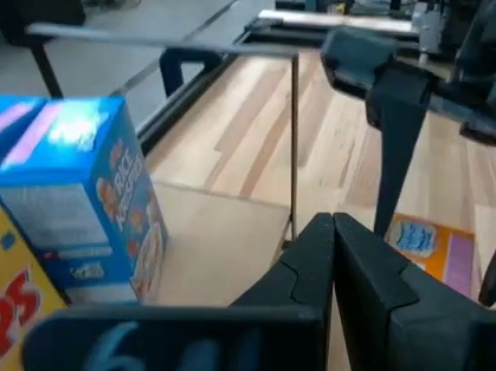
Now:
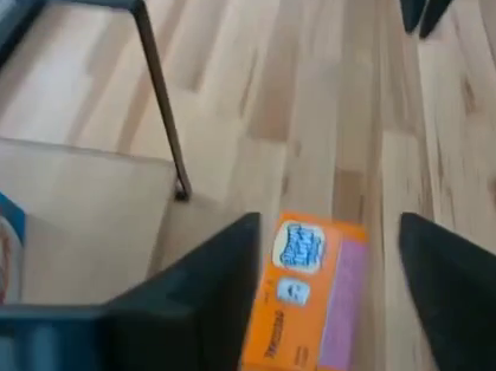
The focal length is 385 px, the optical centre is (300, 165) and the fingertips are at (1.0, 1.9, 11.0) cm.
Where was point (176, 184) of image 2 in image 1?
[287, 231]
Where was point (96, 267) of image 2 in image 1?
[219, 279]
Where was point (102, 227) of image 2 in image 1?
[227, 249]
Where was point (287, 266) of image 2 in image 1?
[403, 249]
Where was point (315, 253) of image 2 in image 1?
[427, 243]
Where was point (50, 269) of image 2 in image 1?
[182, 278]
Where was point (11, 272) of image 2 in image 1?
[156, 270]
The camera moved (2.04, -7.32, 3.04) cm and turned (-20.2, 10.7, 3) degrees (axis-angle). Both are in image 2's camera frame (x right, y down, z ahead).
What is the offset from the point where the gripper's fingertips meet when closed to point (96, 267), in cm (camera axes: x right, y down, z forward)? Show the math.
Same point in image 1: (219, 279)
Lens distortion: small
With the camera's turn undone = (219, 279) rotated by (20.2, -10.7, -3) degrees = (147, 148)
Disparity in y = 148 - 267 = -119 px
Pixels from centre = 148 - 165 = -17 px
Depth = (focal length * move down - pixels from centre * move ahead) / disparity = (385 * (-7.32) - (-17) * 3.04) / (-119) = (-2818.2 - (-51.68)) / (-119) = -2766.52 / (-119) = 23.2 cm
Right of the camera ~ -12.4 cm
Down from the camera ~ 6.3 cm
Offset = (right, down, depth) - fingertips = (-12.4, 6.3, 23.2) - (1.0, 1.9, 11.0) = (-13.4, 4.4, 12.2) cm
Between the fingers? no
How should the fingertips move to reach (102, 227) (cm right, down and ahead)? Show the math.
Same point in image 1: (227, 249)
Lens distortion: small
With the camera's turn undone = (227, 249) rotated by (20.2, -10.7, -3) degrees = (151, 118)
Disparity in y = 118 - 227 = -109 px
Pixels from centre = 118 - 165 = -47 px
Depth = (focal length * move down - pixels from centre * move ahead) / disparity = (385 * (-7.32) - (-47) * 3.04) / (-109) = (-2818.2 - (-142.88)) / (-109) = -2675.32 / (-109) = 24.5 cm
Right of the camera ~ -12.7 cm
Down from the camera ~ 4.0 cm
Offset = (right, down, depth) - fingertips = (-12.7, 4.0, 24.5) - (1.0, 1.9, 11.0) = (-13.7, 2.1, 13.5) cm
Between the fingers? no
